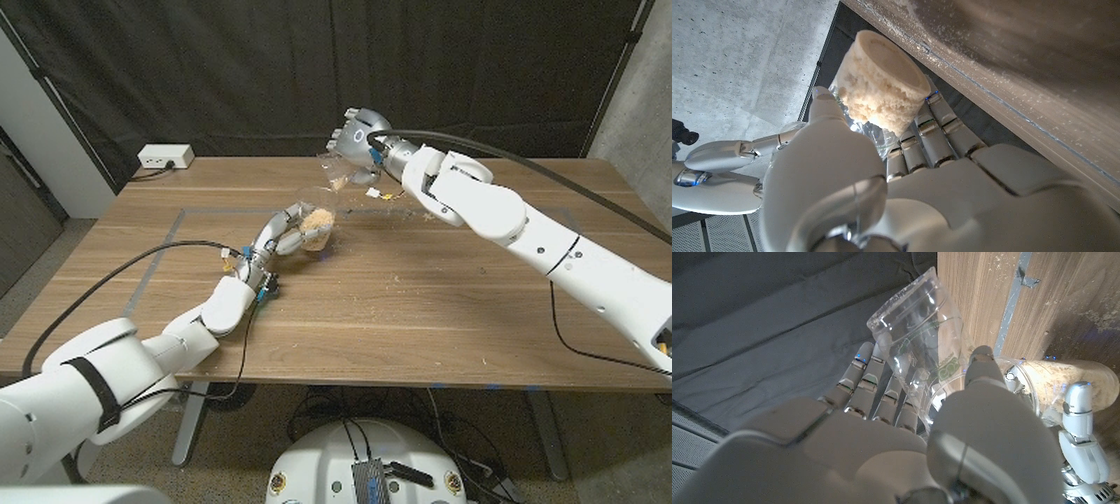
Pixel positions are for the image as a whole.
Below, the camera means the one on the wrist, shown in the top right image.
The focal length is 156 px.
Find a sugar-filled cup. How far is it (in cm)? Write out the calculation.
Position in the image: (880, 83)
Edge pixels: (841, 64), (913, 120)
Size in the image = √((913 - 841)² + (120 - 64)²) = 91 px
Physical size ≈ 5.9 cm
Depth = focal length × physical size / size in the image = 156 × 5.9 / 91 = 10.1 cm
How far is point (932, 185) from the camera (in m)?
0.06
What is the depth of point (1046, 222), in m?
0.05
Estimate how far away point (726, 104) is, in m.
0.65
